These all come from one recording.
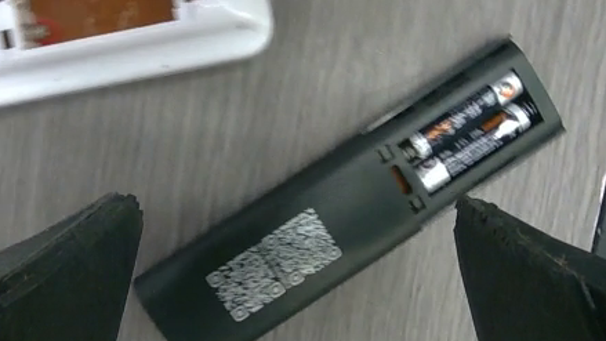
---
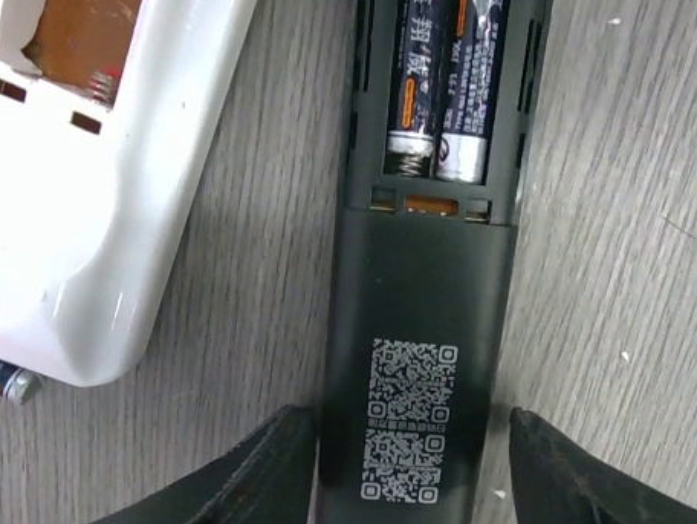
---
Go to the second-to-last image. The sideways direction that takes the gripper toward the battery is right.
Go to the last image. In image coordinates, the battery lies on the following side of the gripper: right.
